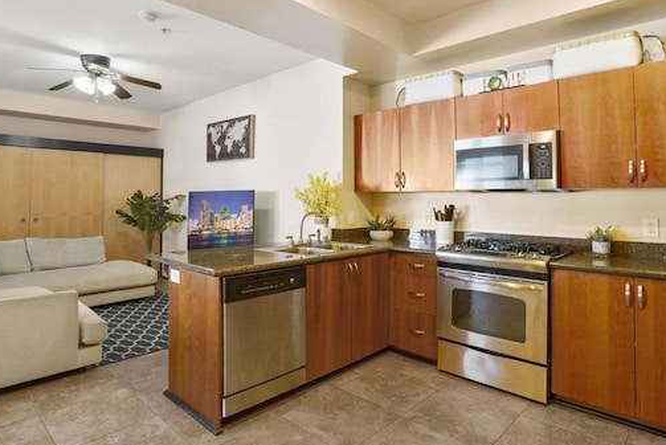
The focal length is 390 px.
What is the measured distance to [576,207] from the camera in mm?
2976

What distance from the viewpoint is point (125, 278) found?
4702 mm

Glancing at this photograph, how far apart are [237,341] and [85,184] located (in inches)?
200

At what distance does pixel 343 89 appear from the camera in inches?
149

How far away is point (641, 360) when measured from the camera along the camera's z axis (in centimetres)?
224

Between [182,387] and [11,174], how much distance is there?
481 centimetres

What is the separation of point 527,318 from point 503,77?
69.4 inches

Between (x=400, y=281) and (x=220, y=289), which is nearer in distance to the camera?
(x=220, y=289)

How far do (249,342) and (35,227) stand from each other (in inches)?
198

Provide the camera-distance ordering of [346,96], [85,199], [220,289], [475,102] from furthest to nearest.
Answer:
[85,199], [346,96], [475,102], [220,289]

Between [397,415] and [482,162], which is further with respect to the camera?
[482,162]

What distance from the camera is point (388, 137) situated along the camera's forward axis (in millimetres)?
3603

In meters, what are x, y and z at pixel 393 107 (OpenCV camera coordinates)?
(0.59, -1.12, 3.80)

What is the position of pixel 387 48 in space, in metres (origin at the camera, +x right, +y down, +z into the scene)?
(0.43, -1.40, 3.09)

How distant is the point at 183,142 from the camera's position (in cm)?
606

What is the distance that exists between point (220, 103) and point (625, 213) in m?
4.64

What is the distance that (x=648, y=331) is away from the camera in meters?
2.21

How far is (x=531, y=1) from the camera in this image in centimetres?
267

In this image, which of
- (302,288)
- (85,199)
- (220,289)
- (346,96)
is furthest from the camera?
(85,199)

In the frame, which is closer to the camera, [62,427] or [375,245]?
[62,427]

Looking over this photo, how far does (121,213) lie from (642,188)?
6.35 m

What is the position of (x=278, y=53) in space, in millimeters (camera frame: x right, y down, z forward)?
(-548, -1694, 3833)

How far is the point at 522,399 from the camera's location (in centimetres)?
264
